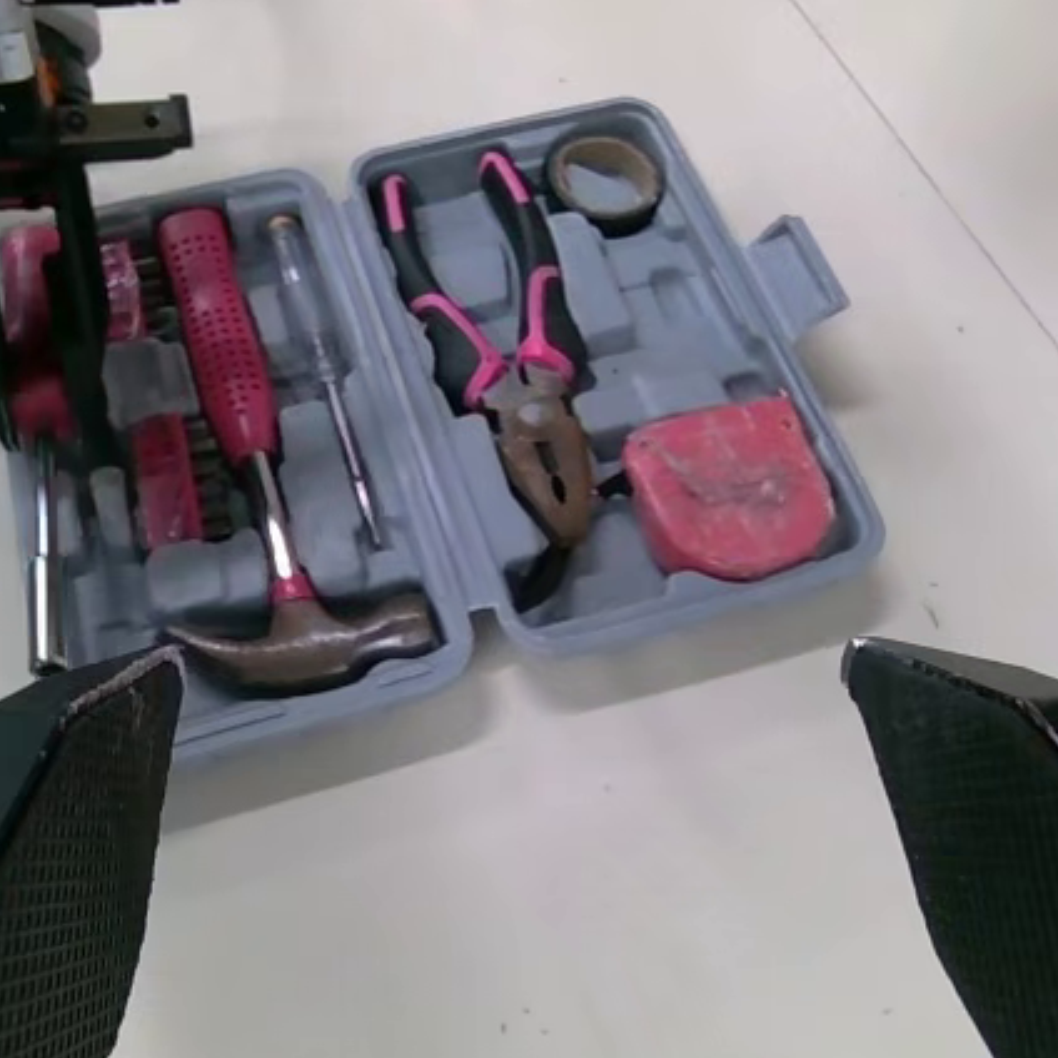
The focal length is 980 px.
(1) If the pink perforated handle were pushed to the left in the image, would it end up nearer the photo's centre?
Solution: No.
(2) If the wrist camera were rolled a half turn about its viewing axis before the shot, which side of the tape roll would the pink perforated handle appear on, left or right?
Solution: Right.
